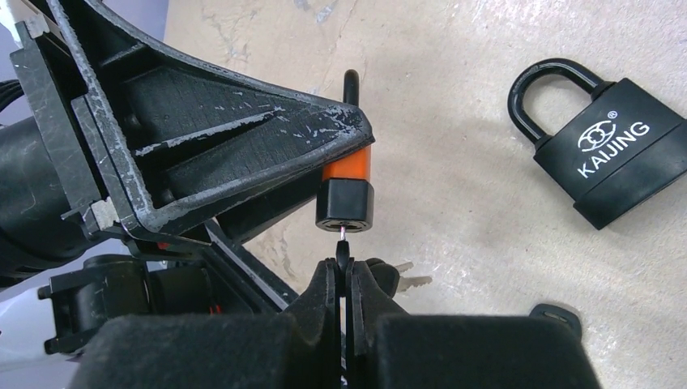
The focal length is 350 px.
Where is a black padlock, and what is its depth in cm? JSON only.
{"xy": [614, 157], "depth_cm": 15.6}
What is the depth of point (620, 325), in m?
0.178
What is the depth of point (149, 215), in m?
0.103
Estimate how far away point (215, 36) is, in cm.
41.7
